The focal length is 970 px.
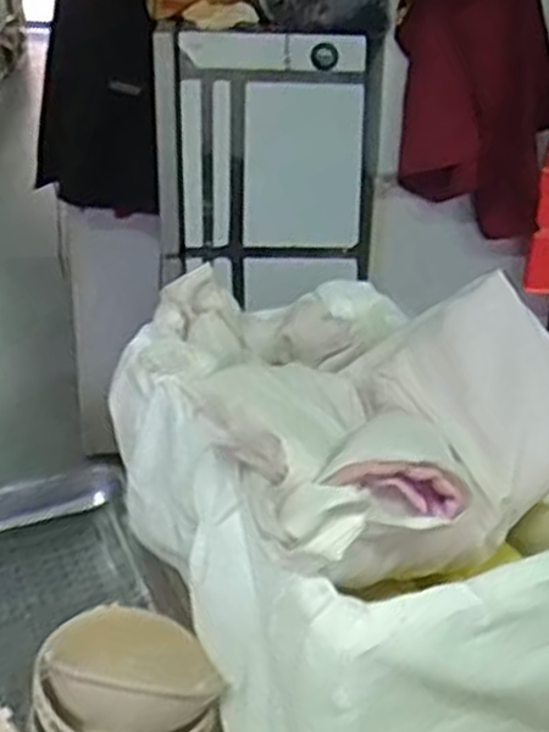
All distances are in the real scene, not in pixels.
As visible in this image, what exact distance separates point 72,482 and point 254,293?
2.992ft

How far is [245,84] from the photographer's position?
185.6cm

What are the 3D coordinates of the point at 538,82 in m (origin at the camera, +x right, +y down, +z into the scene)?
(0.531, -0.570, 1.872)

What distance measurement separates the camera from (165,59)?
1.820 meters

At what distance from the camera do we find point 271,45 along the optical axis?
5.915 ft

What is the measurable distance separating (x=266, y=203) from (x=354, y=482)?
1358 mm

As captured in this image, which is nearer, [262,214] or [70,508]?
[70,508]

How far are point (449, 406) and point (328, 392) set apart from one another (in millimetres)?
115

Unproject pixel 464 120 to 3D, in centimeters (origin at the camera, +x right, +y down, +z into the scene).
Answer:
(37.8, -49.0, 187.3)

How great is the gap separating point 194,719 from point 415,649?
0.206m

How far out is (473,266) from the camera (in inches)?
82.27

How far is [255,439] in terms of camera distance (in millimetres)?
748

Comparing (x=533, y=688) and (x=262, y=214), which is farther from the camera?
(x=262, y=214)

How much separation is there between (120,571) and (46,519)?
148mm

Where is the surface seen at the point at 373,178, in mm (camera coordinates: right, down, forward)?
(209, -395, 2005)

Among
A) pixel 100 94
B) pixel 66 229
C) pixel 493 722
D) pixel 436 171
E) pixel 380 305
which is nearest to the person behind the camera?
pixel 493 722

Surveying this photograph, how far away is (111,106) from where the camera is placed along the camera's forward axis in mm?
2263

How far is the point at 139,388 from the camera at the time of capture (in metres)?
1.063

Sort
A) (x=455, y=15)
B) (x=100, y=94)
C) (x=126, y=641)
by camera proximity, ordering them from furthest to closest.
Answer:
(x=100, y=94), (x=455, y=15), (x=126, y=641)

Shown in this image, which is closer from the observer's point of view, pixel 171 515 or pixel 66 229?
pixel 171 515

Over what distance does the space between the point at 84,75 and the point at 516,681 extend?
73.65 inches

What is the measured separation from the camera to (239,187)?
1.984 metres

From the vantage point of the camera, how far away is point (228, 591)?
2.773ft
